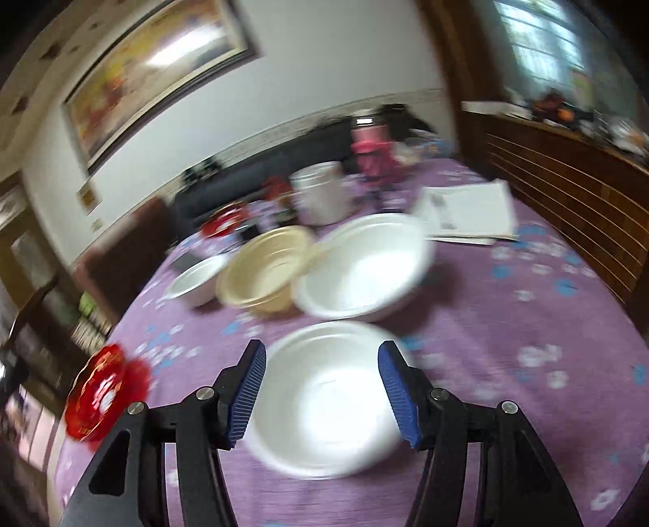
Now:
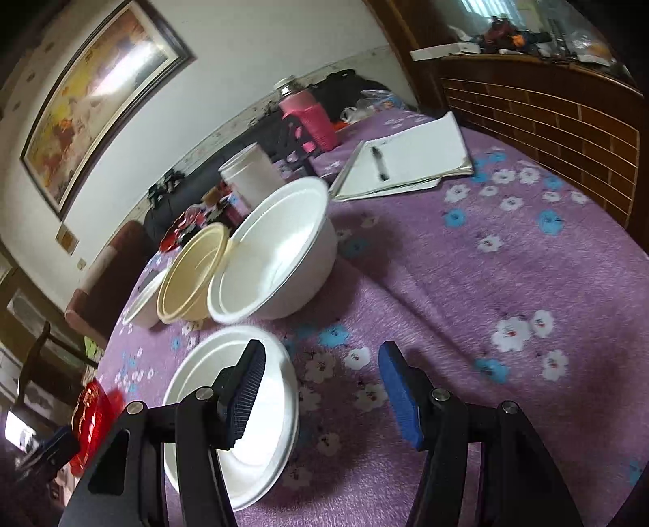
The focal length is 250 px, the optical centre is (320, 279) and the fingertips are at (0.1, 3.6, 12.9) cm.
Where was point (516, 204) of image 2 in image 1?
[544, 270]
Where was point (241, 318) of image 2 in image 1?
[348, 316]
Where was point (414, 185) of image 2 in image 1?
[469, 238]
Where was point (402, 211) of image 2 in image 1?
[457, 257]
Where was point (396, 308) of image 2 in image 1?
[463, 331]
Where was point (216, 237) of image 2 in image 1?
[291, 238]
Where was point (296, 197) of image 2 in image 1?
[391, 227]
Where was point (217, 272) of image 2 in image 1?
[310, 271]
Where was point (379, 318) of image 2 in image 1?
[450, 334]
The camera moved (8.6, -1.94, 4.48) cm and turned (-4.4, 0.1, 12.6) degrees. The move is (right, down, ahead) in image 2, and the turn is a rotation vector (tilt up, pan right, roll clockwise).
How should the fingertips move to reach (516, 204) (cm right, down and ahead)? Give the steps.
Same point in image 1: (544, 270)
Lens distortion: too large to triangulate
Estimated depth ~ 16.0 cm
Right of the camera ~ 17.1 cm
Down from the camera ~ -6.6 cm
Offset = (right, down, depth) - fingertips = (17.1, -6.6, 16.0) - (0.1, 3.6, 12.9) = (17.0, -10.2, 3.1) cm
Between the fingers? no
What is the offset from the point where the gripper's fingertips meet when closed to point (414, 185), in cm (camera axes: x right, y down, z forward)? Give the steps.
Same point in image 1: (469, 238)
Lens distortion: too large to triangulate
Estimated depth ~ 24.2 cm
Right of the camera ~ 10.2 cm
Down from the camera ~ -10.3 cm
Offset = (right, down, depth) - fingertips = (10.2, -10.3, 24.2) - (0.1, 3.6, 12.9) = (10.1, -13.9, 11.3) cm
Between the fingers? no
